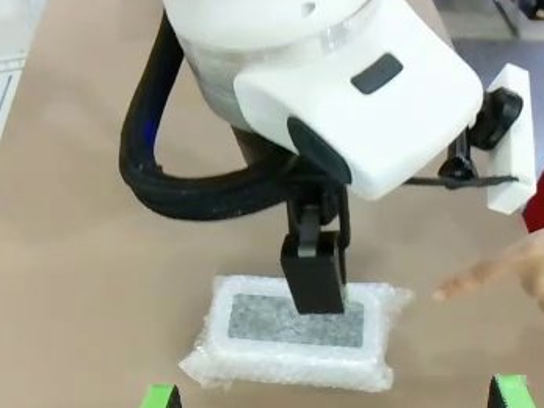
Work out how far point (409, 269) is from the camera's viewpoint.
approx. 21.2 in
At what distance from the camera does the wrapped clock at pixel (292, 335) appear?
approx. 17.6 in
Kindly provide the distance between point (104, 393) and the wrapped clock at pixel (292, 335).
approx. 7.1 in
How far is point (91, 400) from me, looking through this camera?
approx. 18.6 in
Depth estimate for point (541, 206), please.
approx. 26.8 in
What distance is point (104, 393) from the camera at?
approx. 18.7 in
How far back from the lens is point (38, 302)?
approx. 20.9 in
